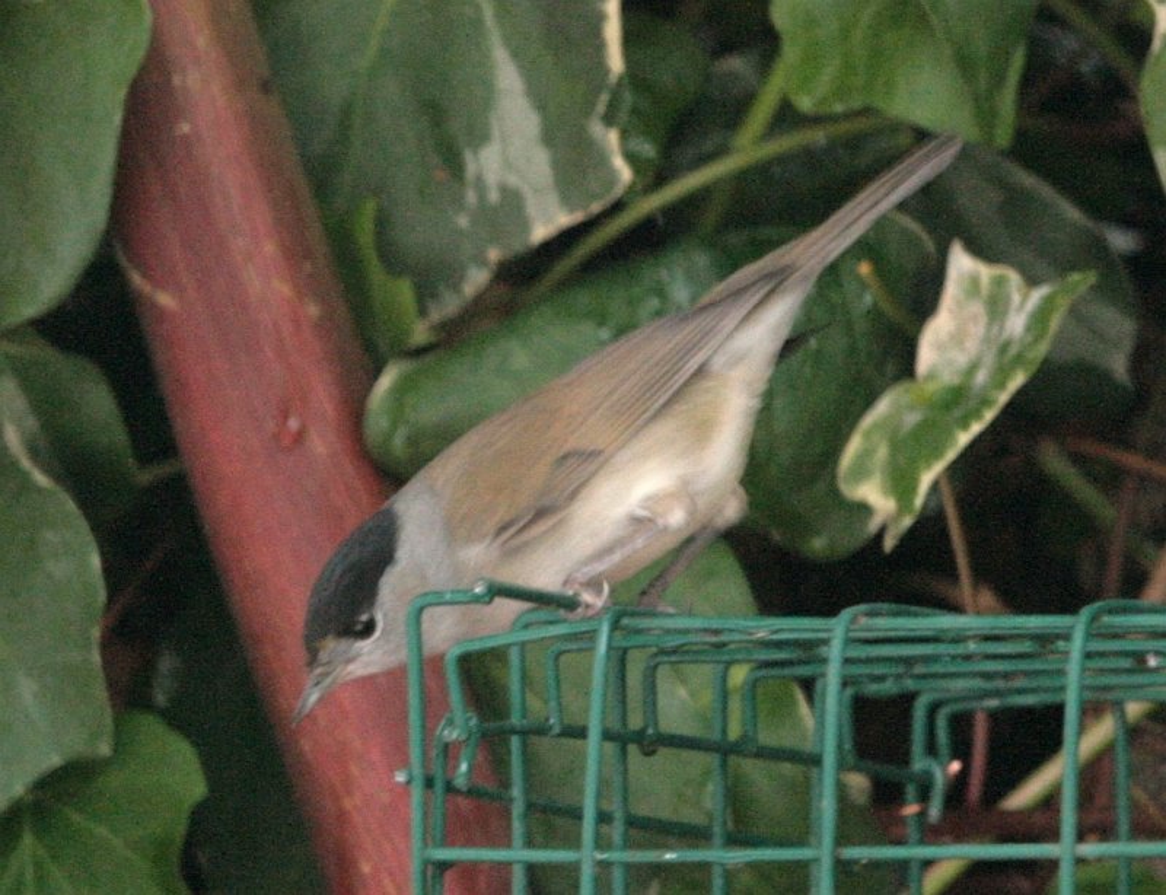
What's the camera depth reading for the ivy leaf seen at (952, 385)?
a: 34.8 in
b: 17.3 in
Answer:
b
The bird further away than the spot at (1003, 573)?
a: No
b: Yes
Answer:
a
I need the actual distance from the bird seen at (586, 462) to the ivy leaf seen at (952, 385), not the on-screen one.
a: 1.2 in
b: 2.3 in
c: 4.4 in
d: 8.4 in
Answer:
b
